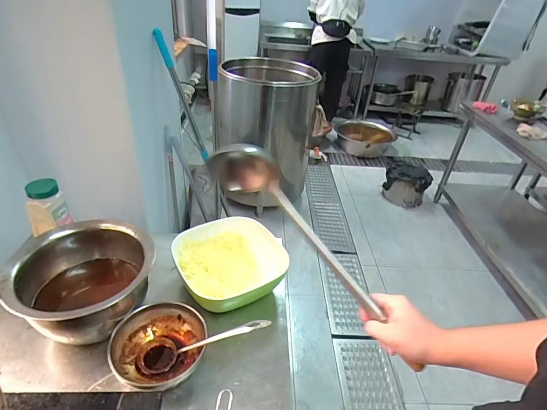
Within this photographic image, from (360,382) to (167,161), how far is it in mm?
1283

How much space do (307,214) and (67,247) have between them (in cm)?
214.0

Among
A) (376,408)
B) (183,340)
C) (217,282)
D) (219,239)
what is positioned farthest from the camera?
(376,408)

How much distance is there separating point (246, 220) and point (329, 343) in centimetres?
104.0

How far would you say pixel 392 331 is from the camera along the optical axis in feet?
1.643

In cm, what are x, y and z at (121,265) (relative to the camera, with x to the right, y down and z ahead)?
(-36.9, 14.6, 84.1)

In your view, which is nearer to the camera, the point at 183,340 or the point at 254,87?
the point at 183,340

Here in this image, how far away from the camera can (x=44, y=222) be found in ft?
2.718

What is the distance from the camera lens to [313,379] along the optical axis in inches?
59.14

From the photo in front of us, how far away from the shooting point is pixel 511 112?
2373 millimetres

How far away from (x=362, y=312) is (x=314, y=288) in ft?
4.648

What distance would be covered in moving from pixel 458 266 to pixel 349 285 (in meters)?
2.044

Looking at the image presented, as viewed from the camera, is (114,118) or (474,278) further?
(474,278)

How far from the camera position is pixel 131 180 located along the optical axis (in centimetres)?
136.1

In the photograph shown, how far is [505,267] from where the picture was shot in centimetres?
212.0

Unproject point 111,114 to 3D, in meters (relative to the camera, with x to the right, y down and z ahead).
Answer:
(-0.506, -0.283, 1.089)

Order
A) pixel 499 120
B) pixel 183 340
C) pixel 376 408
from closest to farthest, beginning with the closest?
pixel 183 340
pixel 376 408
pixel 499 120

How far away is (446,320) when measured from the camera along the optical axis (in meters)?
1.974

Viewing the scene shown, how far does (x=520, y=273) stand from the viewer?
2085 mm

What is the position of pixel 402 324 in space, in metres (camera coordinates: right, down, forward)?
(0.186, 0.171, 0.501)

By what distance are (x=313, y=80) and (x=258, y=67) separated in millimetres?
458

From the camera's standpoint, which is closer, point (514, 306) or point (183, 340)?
point (183, 340)

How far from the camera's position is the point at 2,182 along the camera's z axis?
1120 millimetres
